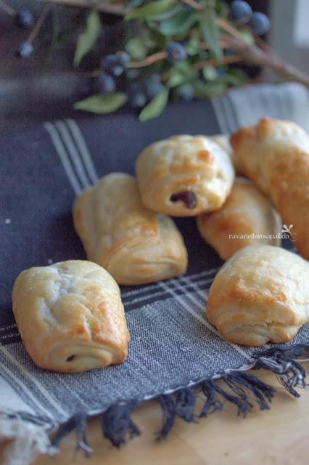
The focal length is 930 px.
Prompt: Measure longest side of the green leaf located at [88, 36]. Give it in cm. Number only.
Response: 4.1

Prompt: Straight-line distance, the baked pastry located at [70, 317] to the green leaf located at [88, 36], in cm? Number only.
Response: 24.1

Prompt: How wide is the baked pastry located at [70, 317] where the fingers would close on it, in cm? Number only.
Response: 6.3

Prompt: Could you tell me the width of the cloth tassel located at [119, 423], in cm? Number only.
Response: 2.0

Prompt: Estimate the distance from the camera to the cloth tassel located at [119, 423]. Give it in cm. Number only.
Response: 47.5

